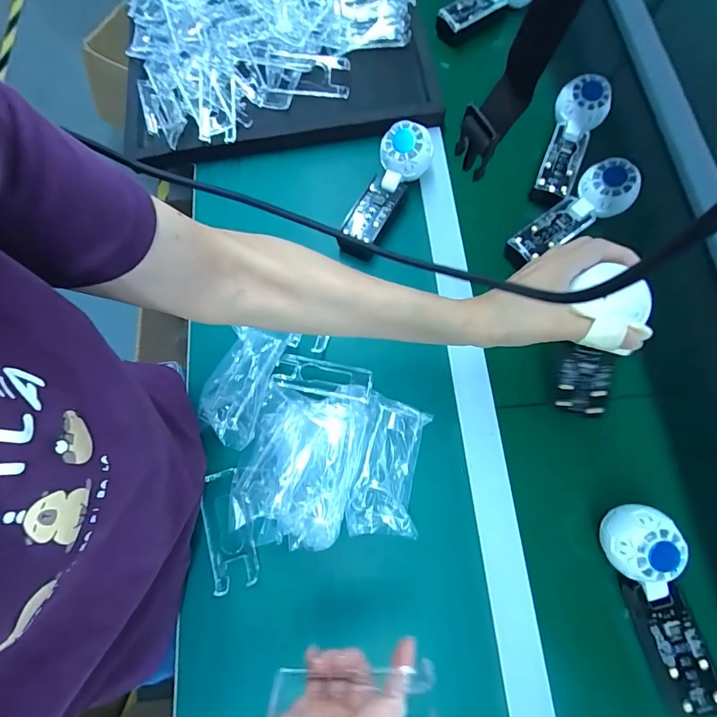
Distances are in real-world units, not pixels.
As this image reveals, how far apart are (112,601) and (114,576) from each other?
1.4 centimetres

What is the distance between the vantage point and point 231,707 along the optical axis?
0.336 meters

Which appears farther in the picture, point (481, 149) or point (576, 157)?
point (576, 157)

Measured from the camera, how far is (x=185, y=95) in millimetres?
537

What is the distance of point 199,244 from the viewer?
254 millimetres

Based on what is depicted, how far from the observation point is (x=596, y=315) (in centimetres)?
27.0

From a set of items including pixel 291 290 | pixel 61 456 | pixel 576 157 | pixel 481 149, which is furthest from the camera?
pixel 576 157

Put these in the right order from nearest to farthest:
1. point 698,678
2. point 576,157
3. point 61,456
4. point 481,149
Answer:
point 61,456 → point 481,149 → point 698,678 → point 576,157

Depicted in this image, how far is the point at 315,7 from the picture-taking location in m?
0.560

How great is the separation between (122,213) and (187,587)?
352 mm

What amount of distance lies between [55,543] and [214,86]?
0.590 m

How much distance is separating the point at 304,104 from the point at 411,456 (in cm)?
48.8

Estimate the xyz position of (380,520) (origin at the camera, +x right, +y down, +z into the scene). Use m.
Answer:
(0.023, 0.173, 0.422)

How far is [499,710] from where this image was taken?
370mm

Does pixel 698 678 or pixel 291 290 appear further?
pixel 698 678

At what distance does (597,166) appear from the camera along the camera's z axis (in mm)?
463

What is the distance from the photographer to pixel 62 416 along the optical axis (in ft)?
0.556

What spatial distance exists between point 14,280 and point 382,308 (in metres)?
0.210

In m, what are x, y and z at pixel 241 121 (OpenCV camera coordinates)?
(-0.160, -0.325, 0.541)

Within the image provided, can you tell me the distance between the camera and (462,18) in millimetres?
591

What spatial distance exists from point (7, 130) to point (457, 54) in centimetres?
67.3

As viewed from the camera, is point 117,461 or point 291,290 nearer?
point 117,461

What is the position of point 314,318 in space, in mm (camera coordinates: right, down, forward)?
(-34, -31, 307)
